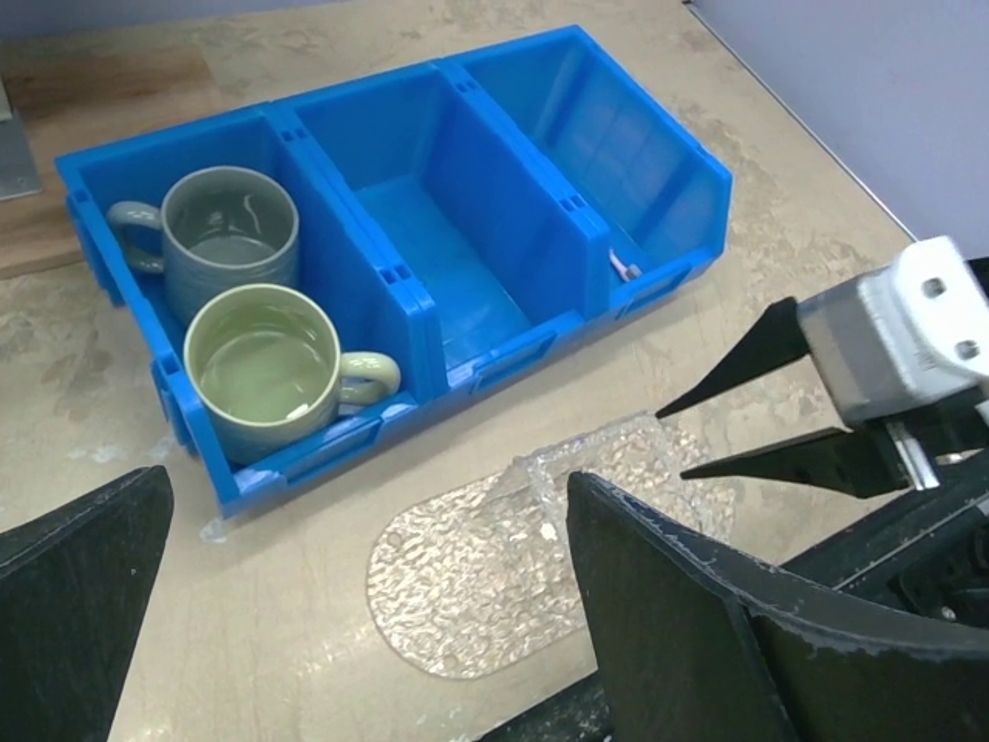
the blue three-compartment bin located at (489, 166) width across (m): 0.252
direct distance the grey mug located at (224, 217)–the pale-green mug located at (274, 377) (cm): 12.5
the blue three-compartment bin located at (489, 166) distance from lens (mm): 523
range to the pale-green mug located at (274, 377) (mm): 457
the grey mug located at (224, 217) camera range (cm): 48.1
